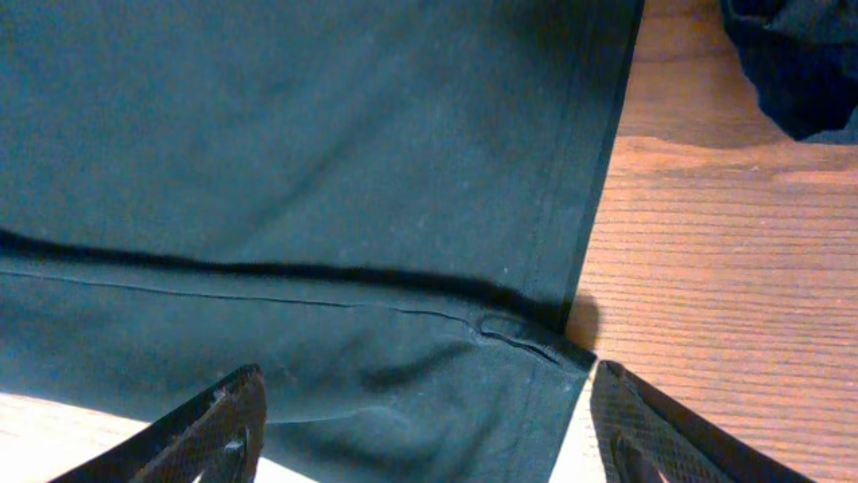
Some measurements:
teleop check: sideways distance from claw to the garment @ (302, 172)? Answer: That's 2.4 inches to the left.
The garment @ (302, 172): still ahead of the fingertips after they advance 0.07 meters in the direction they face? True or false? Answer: true
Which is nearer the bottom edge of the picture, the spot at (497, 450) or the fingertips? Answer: The spot at (497, 450) is closer to the bottom edge than the fingertips.
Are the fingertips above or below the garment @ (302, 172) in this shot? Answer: The fingertips appear below the garment @ (302, 172) in the shot.
